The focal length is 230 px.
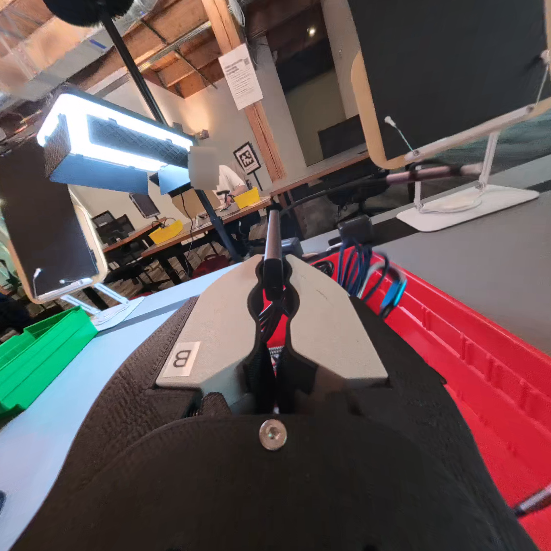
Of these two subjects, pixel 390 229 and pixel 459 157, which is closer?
pixel 390 229

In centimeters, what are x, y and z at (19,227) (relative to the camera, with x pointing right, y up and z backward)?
(-79.5, 14.9, -71.9)

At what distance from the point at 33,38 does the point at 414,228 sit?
403.3 cm

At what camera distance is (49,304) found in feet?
11.09

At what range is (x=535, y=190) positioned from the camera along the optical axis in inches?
19.07

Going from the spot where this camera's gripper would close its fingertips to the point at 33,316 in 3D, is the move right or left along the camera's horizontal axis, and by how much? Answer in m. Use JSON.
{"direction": "left", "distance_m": 3.356}

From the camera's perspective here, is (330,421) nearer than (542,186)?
Yes

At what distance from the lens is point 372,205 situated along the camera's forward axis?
2.87m

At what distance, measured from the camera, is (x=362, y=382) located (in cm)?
6.4

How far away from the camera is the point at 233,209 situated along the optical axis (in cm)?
198.2

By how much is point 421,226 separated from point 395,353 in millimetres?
558

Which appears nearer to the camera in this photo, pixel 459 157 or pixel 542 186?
pixel 542 186

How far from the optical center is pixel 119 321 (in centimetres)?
73.5

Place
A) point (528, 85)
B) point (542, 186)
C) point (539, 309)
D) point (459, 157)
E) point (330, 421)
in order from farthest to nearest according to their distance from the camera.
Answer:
point (459, 157) → point (542, 186) → point (528, 85) → point (539, 309) → point (330, 421)

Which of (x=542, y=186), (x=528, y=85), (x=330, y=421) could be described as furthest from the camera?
(x=542, y=186)

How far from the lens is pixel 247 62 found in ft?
7.11

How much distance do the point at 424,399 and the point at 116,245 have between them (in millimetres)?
2372

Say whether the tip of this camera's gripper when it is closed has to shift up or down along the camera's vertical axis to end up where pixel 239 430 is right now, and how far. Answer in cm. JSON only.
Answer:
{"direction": "down", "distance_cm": 4.3}

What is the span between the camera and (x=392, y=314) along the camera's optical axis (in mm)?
303

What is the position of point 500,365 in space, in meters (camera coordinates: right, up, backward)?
(0.162, -0.065, -0.166)

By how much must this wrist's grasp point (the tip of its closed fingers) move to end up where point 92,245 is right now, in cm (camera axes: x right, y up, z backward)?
(-53.2, 7.7, -52.9)

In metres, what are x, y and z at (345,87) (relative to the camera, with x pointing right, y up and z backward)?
(1.463, 3.953, -4.858)

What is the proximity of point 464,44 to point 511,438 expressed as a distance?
612 millimetres

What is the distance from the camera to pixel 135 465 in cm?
4.5

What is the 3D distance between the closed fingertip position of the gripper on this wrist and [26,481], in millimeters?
510

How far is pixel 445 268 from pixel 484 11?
1.488 ft

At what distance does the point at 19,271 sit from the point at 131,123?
0.65m
